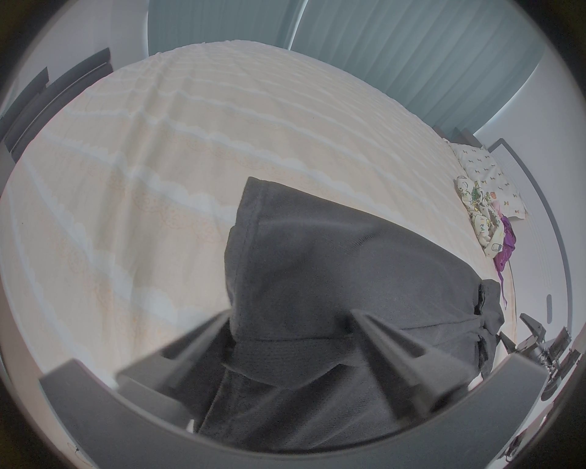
camera-to-pixel (x=392, y=211) distance: 0.175 meters.
depth offset pixel (x=364, y=193) relative to pixel (x=187, y=194): 0.062 meters.
camera range to pixel (x=262, y=150): 0.149 meters.
